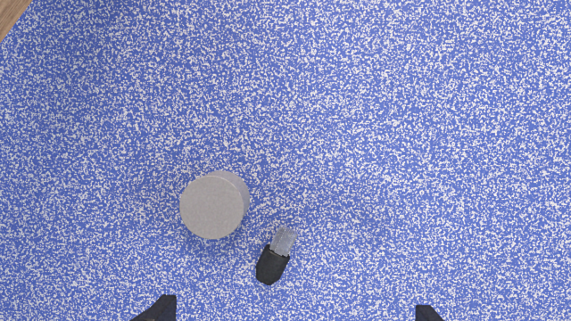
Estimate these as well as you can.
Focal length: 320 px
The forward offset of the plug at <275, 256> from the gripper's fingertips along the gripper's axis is 4.6cm.
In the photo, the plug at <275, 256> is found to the left of the gripper.
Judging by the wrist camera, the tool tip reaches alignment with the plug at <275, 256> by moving up.
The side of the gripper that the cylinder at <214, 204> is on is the left.
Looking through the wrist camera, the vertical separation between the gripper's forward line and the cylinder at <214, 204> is 4.3cm up.
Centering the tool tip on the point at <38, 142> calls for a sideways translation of 15.9cm to the left.
